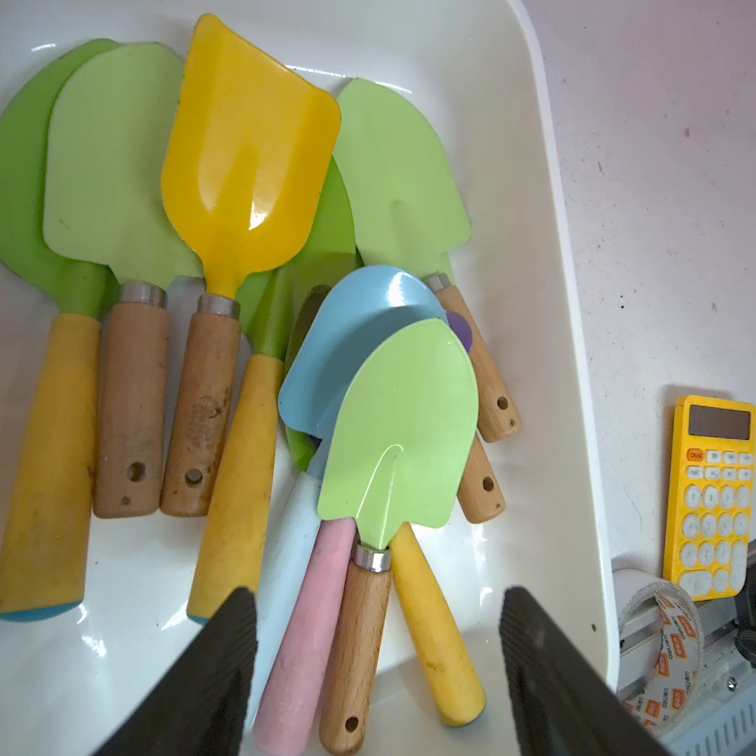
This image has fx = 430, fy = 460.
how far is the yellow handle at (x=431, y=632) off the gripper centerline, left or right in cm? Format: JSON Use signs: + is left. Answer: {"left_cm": -3}
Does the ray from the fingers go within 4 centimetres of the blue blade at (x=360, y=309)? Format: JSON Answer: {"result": true}
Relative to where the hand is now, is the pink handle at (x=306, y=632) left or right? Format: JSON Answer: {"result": "left"}
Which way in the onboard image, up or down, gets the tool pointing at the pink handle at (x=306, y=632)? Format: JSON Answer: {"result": "down"}
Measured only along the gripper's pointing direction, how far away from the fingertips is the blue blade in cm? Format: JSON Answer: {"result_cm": 12}
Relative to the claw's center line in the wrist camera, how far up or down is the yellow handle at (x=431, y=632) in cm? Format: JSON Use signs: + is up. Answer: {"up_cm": -11}
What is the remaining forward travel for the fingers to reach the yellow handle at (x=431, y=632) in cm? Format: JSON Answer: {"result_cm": 7}
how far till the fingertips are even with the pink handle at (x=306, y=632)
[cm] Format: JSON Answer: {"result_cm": 6}
